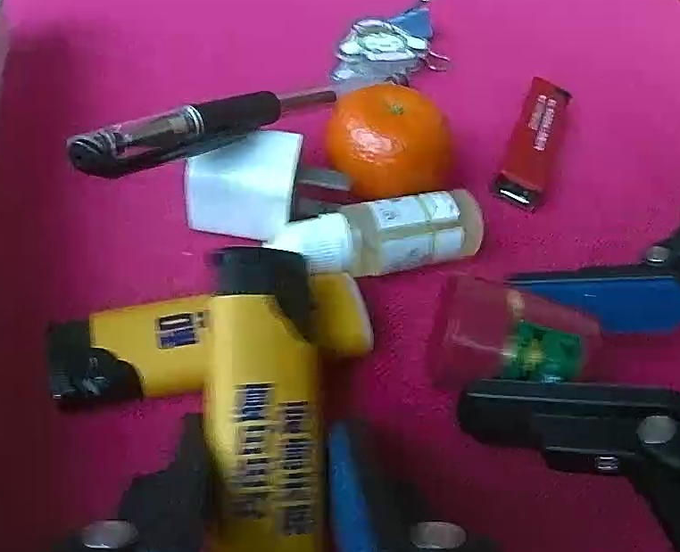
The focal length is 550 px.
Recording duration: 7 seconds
Question: Camera-to-yellow lighter at pixel <266, 433> range? (in inches) Number only.
Answer: 4.2

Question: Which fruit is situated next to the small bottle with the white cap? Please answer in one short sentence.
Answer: An orange citrus fruit is situated next to the small bottle.

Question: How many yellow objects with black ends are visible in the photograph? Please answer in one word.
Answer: Two

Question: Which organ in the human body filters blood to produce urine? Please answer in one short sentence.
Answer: The kidney filters blood to produce urine.

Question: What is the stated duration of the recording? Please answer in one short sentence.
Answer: The stated duration of the recording is 7 seconds.

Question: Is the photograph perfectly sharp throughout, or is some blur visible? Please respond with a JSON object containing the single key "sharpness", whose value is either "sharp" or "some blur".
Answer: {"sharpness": "some blur"}

